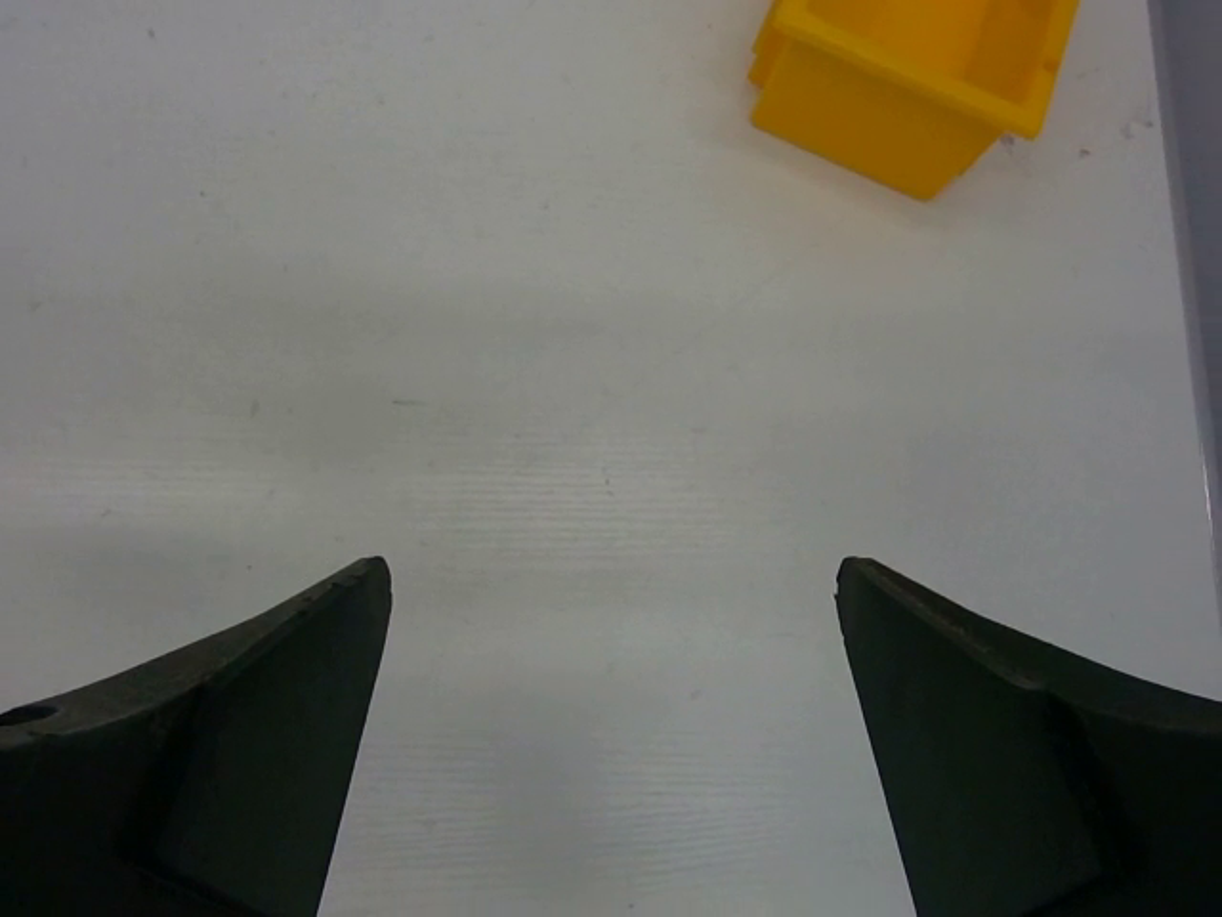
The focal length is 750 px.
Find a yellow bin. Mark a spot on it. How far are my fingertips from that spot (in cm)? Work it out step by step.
Where the fingertips would meet: at (619, 561), depth ≈ 14.9 cm
Yellow bin: at (898, 90), depth ≈ 31.8 cm
Forward = object depth − fingertip depth = 31.8 − 14.9 = 16.9 cm
Right of the fingertips ≈ 11.8 cm
Down from the fingertips ≈ -18.0 cm
Distance = √(forward² + right² + down²) = √(16.9² + 11.8² + (-18.0)²) = 27.4 cm
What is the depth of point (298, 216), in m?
0.33
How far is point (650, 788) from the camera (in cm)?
31.2
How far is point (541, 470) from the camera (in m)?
0.33
